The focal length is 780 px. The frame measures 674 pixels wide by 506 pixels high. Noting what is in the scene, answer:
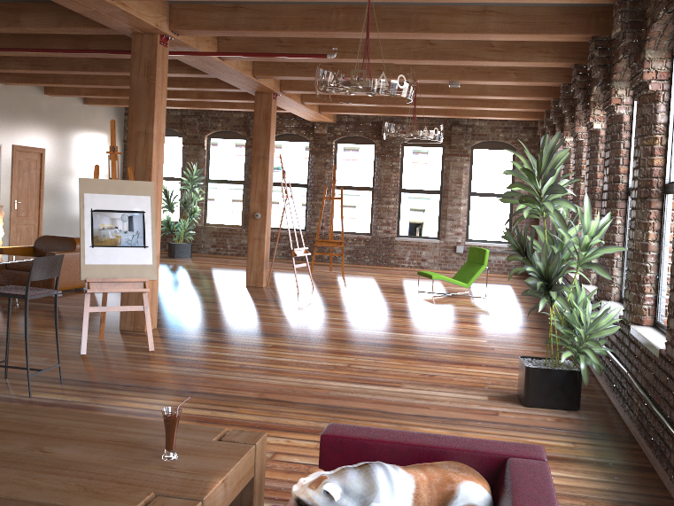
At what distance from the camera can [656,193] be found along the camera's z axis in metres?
5.67

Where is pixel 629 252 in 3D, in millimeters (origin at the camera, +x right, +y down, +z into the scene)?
(2240, -8, 6014)

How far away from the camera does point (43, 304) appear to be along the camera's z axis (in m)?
9.68

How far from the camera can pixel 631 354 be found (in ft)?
18.8

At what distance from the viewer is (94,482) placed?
8.48 feet

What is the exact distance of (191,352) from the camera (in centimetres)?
734

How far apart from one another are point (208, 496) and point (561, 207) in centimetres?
411

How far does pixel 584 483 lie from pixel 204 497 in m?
2.66

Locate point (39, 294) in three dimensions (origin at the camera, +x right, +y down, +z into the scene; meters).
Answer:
(-2.13, 0.30, 5.64)

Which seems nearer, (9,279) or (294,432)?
(294,432)

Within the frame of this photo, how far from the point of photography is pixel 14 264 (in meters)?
10.7

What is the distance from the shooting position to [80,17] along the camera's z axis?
8105mm

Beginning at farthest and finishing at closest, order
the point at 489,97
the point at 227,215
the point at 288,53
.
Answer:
1. the point at 227,215
2. the point at 489,97
3. the point at 288,53

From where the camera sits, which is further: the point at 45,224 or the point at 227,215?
the point at 227,215

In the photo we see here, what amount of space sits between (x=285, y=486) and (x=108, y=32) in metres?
5.84

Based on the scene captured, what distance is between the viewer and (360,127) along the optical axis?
16.9 meters

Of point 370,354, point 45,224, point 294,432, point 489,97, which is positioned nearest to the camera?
point 294,432

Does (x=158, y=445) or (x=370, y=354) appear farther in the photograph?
(x=370, y=354)

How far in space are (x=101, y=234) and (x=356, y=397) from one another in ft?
9.51

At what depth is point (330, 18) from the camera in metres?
7.62

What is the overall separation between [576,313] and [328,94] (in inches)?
105

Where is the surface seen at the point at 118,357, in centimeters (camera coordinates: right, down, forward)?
(-193, 92, 695)

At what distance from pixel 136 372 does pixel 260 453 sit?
11.7 feet
